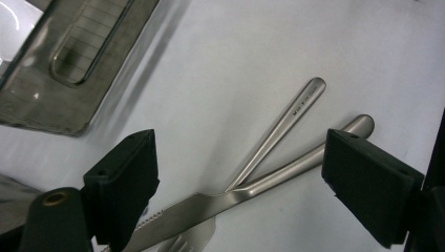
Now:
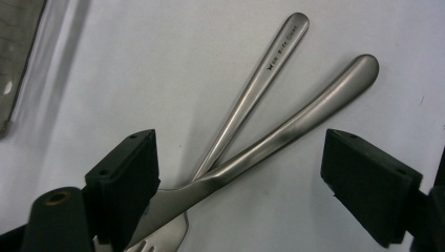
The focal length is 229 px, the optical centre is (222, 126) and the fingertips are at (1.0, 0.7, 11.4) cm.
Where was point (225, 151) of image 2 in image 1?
[253, 171]
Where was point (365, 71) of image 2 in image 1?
[364, 127]
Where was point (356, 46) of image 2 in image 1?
[358, 107]
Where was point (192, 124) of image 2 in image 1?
[230, 147]
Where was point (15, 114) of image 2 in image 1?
[92, 119]
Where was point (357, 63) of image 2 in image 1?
[358, 120]
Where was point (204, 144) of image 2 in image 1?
[237, 164]
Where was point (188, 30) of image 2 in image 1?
[236, 77]
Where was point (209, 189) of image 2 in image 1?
[237, 200]
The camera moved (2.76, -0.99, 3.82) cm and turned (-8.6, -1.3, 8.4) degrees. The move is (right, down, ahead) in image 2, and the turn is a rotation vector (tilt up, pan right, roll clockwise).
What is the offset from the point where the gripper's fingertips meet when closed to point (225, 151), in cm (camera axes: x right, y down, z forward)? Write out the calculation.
Match in image 1: (253, 171)
Lens distortion: small
With the camera's turn undone = (253, 171) rotated by (8.6, 1.3, -8.4) degrees = (261, 131)
Disparity in x = 261 − 225 = 36 px
Pixels from centre = 261 − 222 = 39 px
Depth = (focal length × move right − pixels from centre × move ahead) ÷ disparity = (229 × 2.76 − 39 × 3.82) ÷ 36 = (632.04 − 148.98) ÷ 36 = 483.06 ÷ 36 = 13.4 cm
Right of the camera = (x − centre x) × depth ÷ focal length = (225 − 222) × 13.4 ÷ 229 = 0.2 cm
Down from the camera = (y − centre y) × depth ÷ focal length = (151 − 126) × 13.4 ÷ 229 = 1.5 cm
From the fingertips = (right, down, depth) − fingertips = (0.2, 1.5, 13.4) − (1.0, 0.7, 11.4) = (-0.8, 0.8, 2.0) cm
Would the fingertips close on that exact spot? no
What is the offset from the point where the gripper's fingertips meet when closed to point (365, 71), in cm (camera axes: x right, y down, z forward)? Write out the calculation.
Match in image 1: (364, 127)
Lens distortion: small
With the camera's turn undone = (364, 127) rotated by (8.6, 1.3, -8.4) degrees = (370, 70)
Disparity in x = 370 − 365 = 5 px, too small to triangulate
Depth ≈ 12.3 cm
Right of the camera = (x − centre x) × depth ÷ focal length = (365 − 222) × 12.3 ÷ 229 = 7.7 cm
Down from the camera = (y − centre y) × depth ÷ focal length = (71 − 126) × 12.3 ÷ 229 = -3.0 cm
From the fingertips = (right, down, depth) − fingertips = (7.7, -3.0, 12.3) − (1.0, 0.7, 11.4) = (6.7, -3.7, 0.9) cm
Would the fingertips close on that exact spot? no
